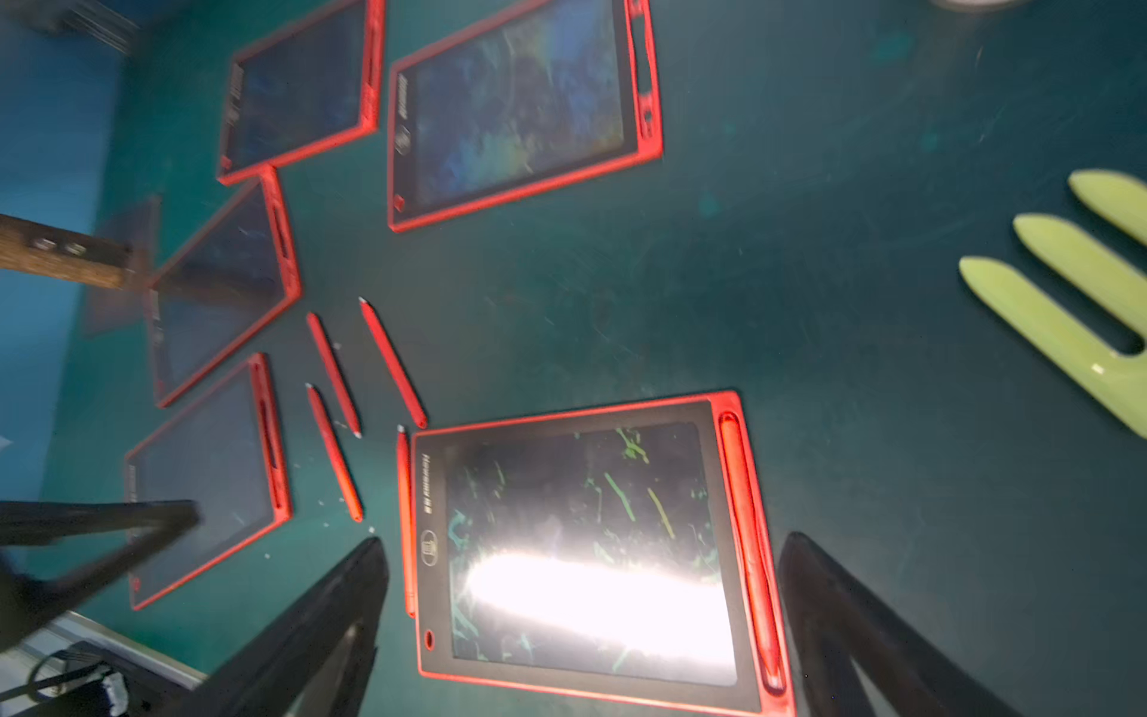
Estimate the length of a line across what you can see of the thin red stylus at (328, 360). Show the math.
Real size ~ 11.8 cm
Edges: (309, 312), (359, 437)
Apparent size = sqrt((359 - 309)**2 + (437 - 312)**2) = 135 px
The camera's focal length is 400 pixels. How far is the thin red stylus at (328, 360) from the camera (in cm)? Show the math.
Depth = focal length * real size / apparent size = 400 * 11.8 / 135 = 35.0 cm
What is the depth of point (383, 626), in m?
0.284
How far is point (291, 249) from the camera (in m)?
0.376
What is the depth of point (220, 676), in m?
0.060
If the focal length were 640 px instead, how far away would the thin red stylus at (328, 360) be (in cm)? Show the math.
Depth = focal length * real size / apparent size = 640 * 11.8 / 135 = 55.9 cm
